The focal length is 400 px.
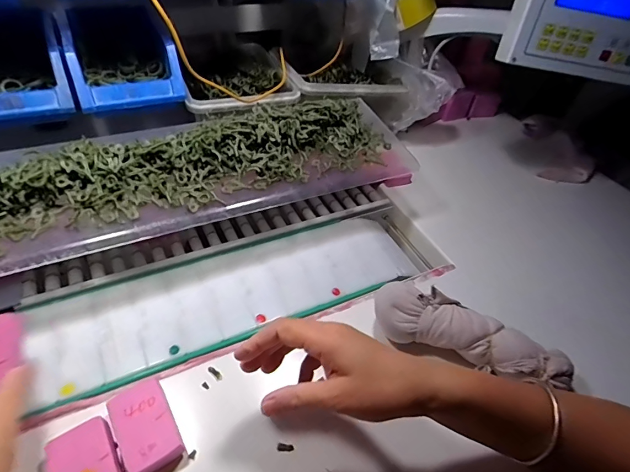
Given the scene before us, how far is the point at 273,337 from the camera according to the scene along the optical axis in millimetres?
313

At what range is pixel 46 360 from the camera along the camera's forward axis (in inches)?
14.82

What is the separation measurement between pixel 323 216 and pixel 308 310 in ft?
0.52

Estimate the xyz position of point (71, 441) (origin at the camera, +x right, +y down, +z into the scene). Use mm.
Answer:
(-197, 167, 323)

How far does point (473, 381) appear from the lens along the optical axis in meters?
0.29

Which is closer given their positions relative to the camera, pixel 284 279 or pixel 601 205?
pixel 284 279

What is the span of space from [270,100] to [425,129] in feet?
1.18

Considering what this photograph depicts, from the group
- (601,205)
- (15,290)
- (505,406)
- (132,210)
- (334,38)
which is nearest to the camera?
(505,406)

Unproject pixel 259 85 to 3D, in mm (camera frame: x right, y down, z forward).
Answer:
(-85, -230, 606)

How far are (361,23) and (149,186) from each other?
1.346ft

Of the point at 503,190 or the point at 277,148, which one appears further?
the point at 503,190

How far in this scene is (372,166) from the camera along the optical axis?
19.74 inches

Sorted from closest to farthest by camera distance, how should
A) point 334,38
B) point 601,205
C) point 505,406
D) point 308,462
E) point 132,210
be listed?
point 505,406
point 308,462
point 132,210
point 334,38
point 601,205

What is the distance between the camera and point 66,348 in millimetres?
388

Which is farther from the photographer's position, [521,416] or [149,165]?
[149,165]

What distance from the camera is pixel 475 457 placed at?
349 millimetres

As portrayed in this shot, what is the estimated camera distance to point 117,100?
0.48 m

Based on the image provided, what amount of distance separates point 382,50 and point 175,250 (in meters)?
0.42

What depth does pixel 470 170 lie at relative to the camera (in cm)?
79.4

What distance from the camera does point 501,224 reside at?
2.817 feet

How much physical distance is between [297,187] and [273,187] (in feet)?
0.09

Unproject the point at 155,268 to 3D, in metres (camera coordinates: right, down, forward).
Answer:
(-0.190, 0.038, 0.474)

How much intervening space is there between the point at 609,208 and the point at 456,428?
2.100 feet
